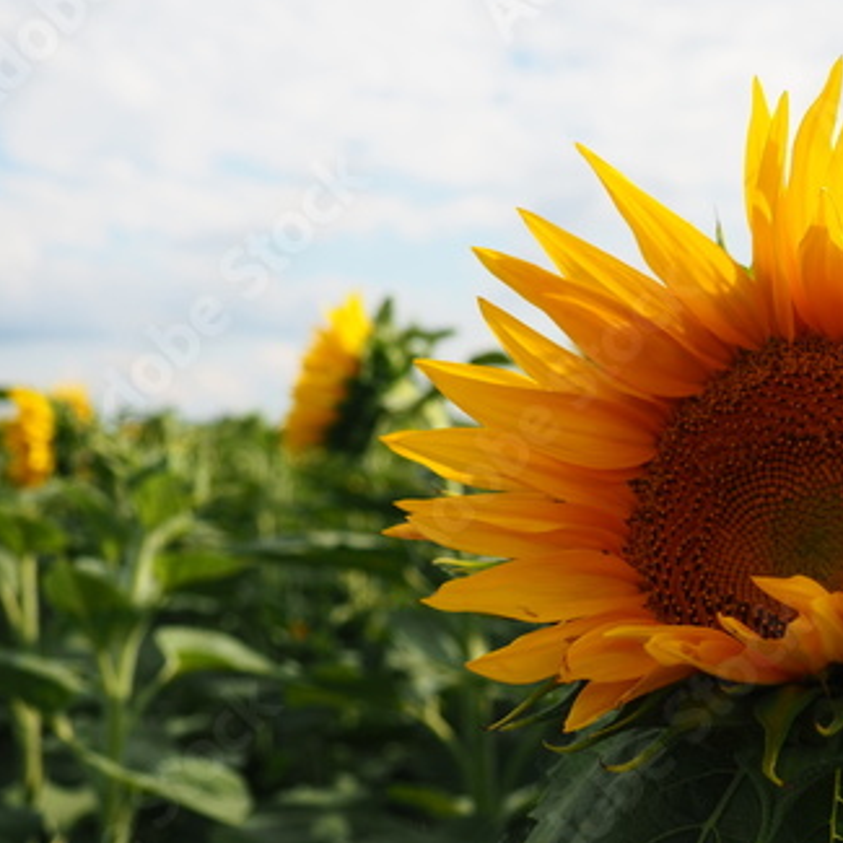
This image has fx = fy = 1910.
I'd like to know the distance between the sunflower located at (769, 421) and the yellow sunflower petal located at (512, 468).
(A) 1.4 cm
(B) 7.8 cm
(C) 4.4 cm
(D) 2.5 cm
(B)
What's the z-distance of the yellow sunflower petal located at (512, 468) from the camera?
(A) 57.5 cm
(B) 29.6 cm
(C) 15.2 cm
(A)
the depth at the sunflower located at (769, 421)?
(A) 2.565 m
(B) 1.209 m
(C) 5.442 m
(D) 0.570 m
(D)
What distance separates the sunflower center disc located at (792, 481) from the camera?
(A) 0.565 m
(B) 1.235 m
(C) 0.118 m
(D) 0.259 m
(A)
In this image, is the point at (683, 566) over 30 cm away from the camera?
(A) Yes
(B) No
(A)
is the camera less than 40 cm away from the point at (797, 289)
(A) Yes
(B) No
(B)
